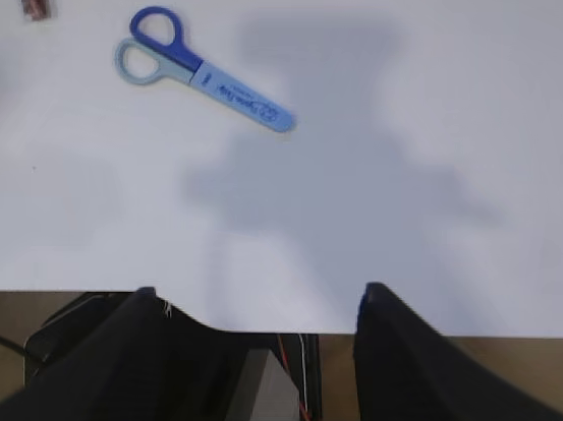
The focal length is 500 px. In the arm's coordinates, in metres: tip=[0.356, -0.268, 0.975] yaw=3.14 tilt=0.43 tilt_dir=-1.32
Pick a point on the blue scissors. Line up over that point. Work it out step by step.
Blue scissors: pixel (180, 65)
Spot straight below the gripper: (284, 231)
Offset right in the picture ≈ -0.065 m
Offset up in the picture ≈ 0.105 m
Picture right, in the arm's axes = (cos(yaw), sin(yaw)) = (cos(3.14), sin(3.14)) = (-1.000, 0.002)
Picture up, in the arm's axes = (-sin(yaw), cos(yaw)) = (-0.002, -1.000)
Move = offset right × picture right + offset up × picture up = -0.065 × (-1.000, 0.002) + 0.105 × (-0.002, -1.000) = (0.065, -0.105) m
Goal = tip + move = (0.356, -0.268) + (0.065, -0.105) = (0.421, -0.373) m
Length of the move = √(0.065² + (-0.105)²) = 0.123 m
Lined up before the move (within 0.02 m)? 0.123 ≥ 0.02, so no
